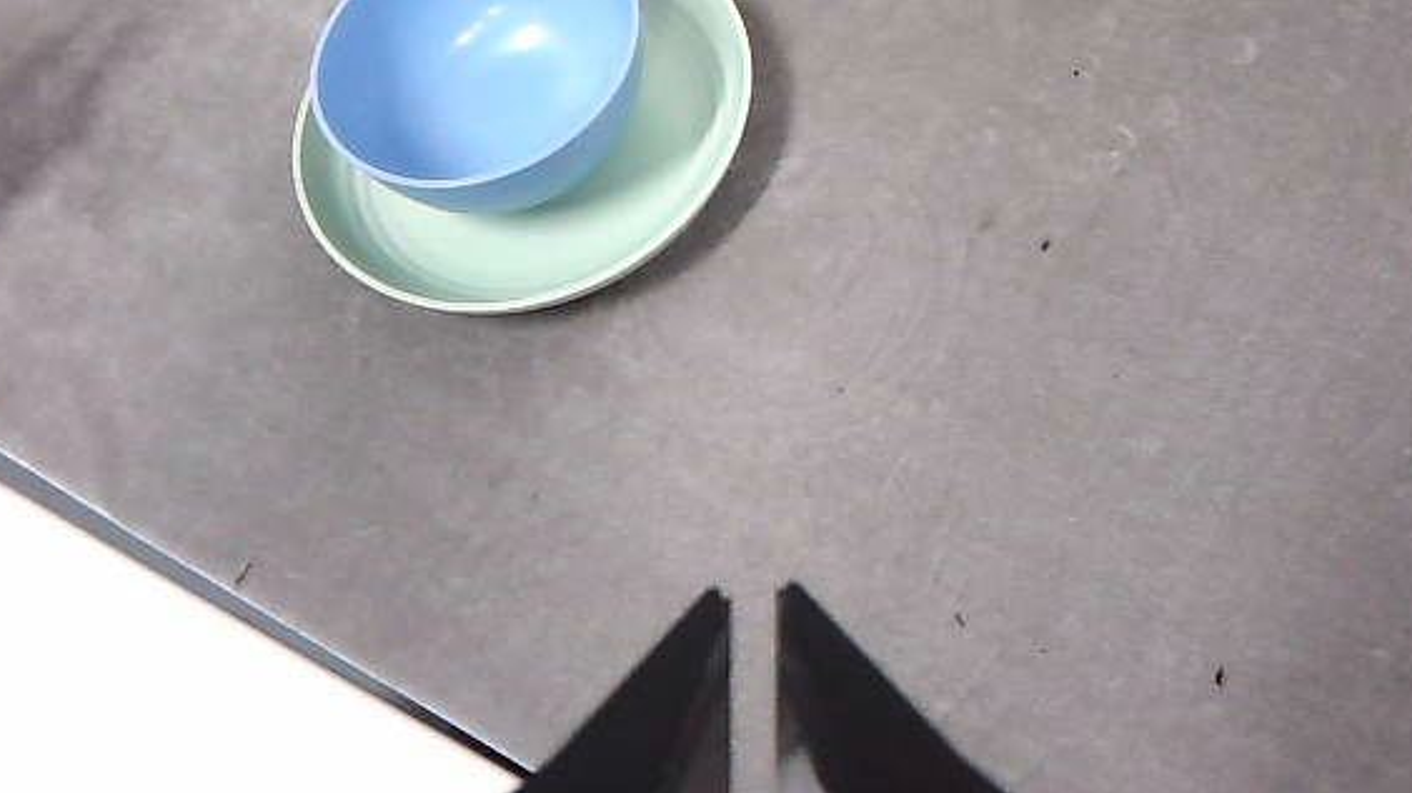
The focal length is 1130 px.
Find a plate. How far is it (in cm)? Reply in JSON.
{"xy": [559, 251], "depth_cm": 45.4}
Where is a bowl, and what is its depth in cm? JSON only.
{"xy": [474, 68], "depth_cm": 49.3}
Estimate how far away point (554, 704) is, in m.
0.388
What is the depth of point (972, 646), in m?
0.373
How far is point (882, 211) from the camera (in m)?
0.448
